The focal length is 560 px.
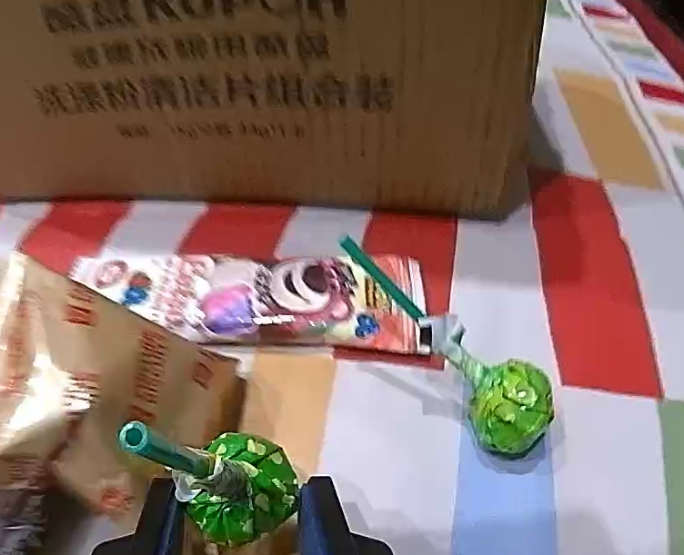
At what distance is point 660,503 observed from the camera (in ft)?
0.467

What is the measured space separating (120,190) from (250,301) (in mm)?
90

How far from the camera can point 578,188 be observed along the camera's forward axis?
238 mm

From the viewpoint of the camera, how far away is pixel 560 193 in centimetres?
23.5

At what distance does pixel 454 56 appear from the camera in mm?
166

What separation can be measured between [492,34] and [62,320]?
0.147 m

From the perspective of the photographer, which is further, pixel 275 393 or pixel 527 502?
pixel 275 393

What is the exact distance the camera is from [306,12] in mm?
159

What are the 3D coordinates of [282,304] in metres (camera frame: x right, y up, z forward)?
(-0.019, -0.009, 0.177)

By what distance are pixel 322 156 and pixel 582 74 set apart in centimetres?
21.6

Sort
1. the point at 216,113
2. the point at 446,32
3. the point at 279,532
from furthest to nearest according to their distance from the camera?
the point at 216,113 → the point at 446,32 → the point at 279,532

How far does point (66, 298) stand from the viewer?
0.123 meters

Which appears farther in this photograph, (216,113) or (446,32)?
(216,113)

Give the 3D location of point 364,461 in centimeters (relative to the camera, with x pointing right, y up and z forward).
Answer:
(0.7, -5.2, 15.3)

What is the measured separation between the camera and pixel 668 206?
0.766 feet

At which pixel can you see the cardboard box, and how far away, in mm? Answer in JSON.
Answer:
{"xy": [224, 36], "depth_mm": 167}

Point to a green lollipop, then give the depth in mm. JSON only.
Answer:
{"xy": [242, 486], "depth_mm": 107}

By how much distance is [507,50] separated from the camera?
162 millimetres

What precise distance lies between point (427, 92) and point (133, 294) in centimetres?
12.0
